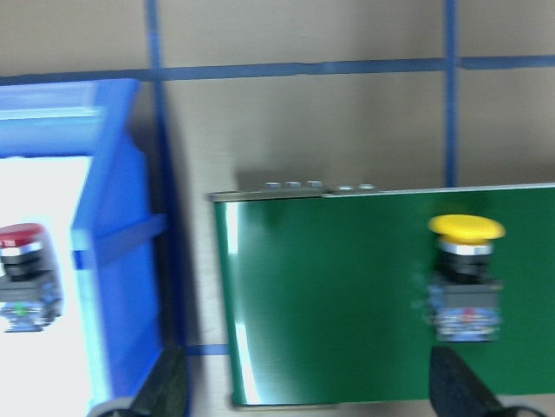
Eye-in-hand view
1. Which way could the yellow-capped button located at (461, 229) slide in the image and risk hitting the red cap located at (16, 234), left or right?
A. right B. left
B
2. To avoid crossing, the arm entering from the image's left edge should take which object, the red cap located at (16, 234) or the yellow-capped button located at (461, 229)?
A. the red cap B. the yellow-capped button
A
